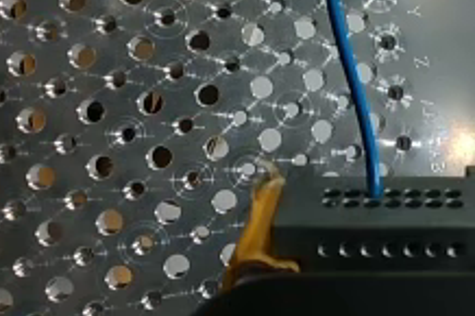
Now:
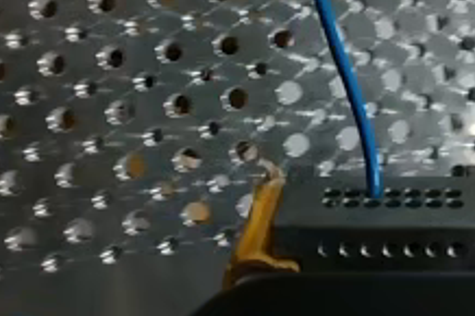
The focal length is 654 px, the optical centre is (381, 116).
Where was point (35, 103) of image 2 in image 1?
[3, 104]
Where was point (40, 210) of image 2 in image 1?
[7, 214]
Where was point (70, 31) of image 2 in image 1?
[40, 30]
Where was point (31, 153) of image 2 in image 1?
out of view
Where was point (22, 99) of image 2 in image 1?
out of view
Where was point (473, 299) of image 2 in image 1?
on the gripper
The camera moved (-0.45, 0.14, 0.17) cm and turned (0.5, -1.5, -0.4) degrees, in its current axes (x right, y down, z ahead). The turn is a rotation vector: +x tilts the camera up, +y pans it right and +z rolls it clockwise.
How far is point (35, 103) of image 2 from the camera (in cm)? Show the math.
Same point in image 1: (3, 104)
Lens distortion: small
Corrected for the turn = (3, 104) rotated by (-0.5, 1.5, 0.4) degrees = (26, 107)
Shift in x = 26 - 35 = -9 px, too small to triangulate
Depth by eye ~ 23.1 cm
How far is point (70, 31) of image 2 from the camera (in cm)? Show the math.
Same point in image 1: (40, 30)
Lens distortion: small
Corrected for the turn = (40, 30) rotated by (-0.5, 1.5, 0.4) degrees = (62, 35)
Shift in x = 62 - 70 = -8 px, too small to triangulate
Depth by eye ~ 23.2 cm
